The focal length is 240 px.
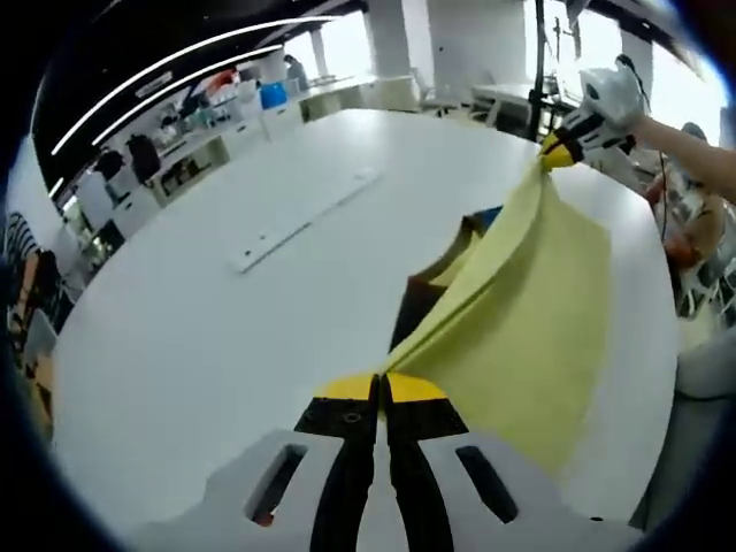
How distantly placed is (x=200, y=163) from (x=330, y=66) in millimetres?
3252

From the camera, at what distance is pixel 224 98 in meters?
3.47

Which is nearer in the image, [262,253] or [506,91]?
[262,253]

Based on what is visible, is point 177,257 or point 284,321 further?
point 177,257

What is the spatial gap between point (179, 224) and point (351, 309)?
1.642ft

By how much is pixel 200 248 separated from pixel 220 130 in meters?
2.13

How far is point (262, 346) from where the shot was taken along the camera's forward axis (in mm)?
218

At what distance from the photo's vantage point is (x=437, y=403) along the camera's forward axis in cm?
8.1

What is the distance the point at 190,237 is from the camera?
37.7cm

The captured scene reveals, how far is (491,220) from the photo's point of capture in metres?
0.29

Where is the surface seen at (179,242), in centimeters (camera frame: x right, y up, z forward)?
(-40.8, 6.1, 37.6)

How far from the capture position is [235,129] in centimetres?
152.1

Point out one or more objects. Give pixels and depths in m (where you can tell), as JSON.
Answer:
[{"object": "long white strip", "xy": [301, 220], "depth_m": 0.350}, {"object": "dark stand pole", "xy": [539, 67]}, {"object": "pale yellow garment", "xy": [541, 311]}, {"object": "dark brown sheet", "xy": [420, 301], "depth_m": 0.230}, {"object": "round white table", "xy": [208, 345], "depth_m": 0.221}]

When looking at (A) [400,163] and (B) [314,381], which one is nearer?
(B) [314,381]

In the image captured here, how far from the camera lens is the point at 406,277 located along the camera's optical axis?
257mm

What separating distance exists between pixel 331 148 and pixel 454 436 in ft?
2.02

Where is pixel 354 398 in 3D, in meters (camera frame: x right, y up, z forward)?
(-0.009, -0.049, 0.086)

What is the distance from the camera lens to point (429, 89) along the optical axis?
2.59 m
